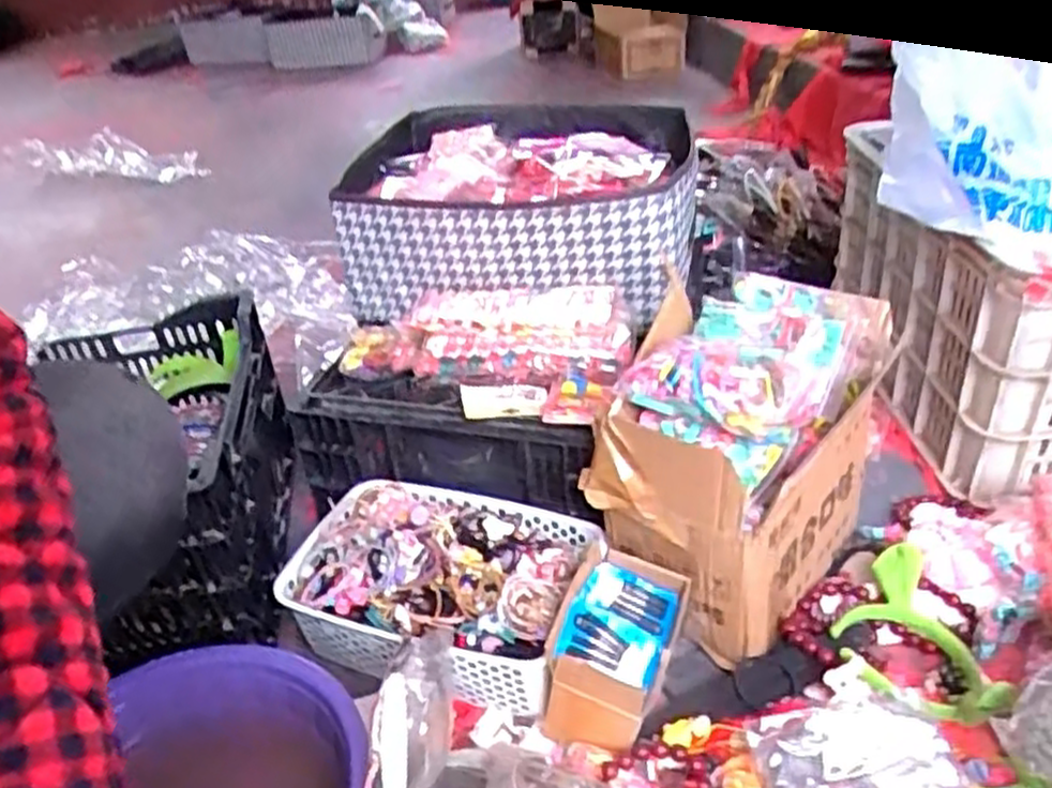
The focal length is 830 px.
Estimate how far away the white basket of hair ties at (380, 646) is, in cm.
83.6
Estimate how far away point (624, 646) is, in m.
0.695
